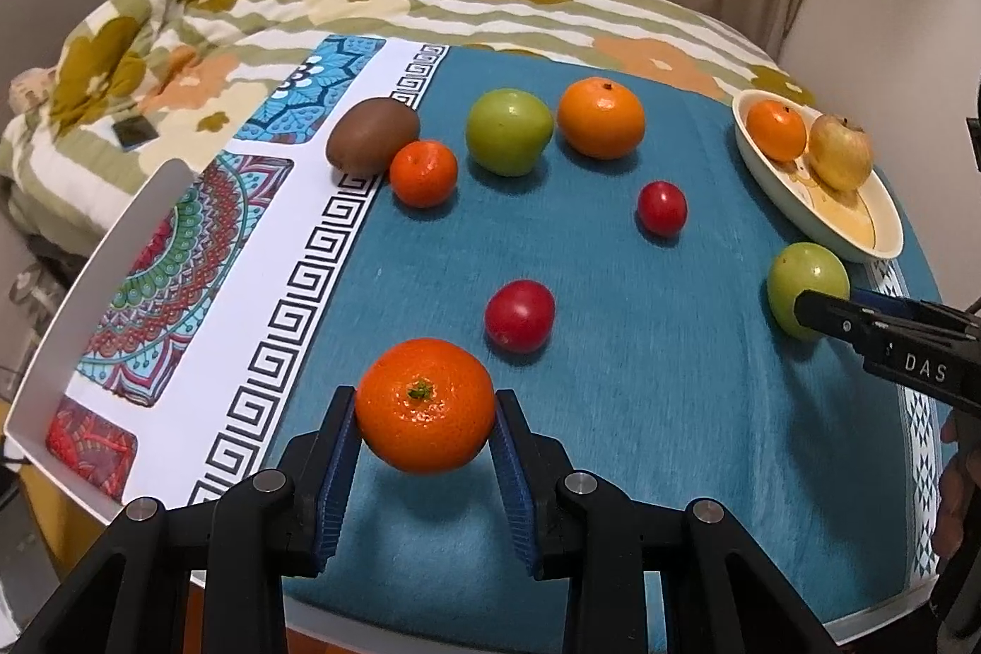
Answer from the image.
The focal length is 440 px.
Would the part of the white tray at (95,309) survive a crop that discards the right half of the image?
yes
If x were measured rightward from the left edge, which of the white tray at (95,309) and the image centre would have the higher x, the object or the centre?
the centre
